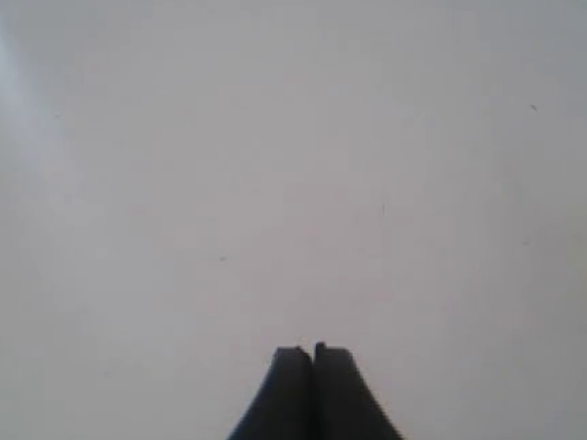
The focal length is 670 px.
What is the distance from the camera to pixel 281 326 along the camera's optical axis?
0.293m

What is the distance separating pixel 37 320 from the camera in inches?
12.35

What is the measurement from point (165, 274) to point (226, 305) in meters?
0.040

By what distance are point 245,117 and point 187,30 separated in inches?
5.70

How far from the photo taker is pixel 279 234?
1.106 feet

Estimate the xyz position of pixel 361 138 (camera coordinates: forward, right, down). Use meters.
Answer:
(0.391, 0.040, -0.048)

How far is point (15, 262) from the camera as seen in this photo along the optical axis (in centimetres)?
34.6

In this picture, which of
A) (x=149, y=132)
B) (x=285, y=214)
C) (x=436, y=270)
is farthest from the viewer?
(x=149, y=132)

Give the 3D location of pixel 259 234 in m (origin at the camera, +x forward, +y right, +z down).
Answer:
(0.339, -0.017, 0.008)

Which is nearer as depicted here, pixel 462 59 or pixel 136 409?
pixel 136 409

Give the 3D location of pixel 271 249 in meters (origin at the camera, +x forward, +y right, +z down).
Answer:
(0.330, -0.011, 0.015)

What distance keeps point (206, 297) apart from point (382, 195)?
0.351 ft

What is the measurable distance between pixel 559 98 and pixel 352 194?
0.474ft

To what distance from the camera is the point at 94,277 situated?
1.086ft

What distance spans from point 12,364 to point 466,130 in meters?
0.264

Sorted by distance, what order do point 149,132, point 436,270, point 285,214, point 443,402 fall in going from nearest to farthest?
1. point 443,402
2. point 436,270
3. point 285,214
4. point 149,132

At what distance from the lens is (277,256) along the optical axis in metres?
0.326

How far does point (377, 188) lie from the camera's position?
35.4 centimetres

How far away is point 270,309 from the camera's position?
30.1 cm

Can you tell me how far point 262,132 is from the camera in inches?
16.08

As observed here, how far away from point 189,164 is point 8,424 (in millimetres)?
174

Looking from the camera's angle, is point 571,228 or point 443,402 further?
point 571,228
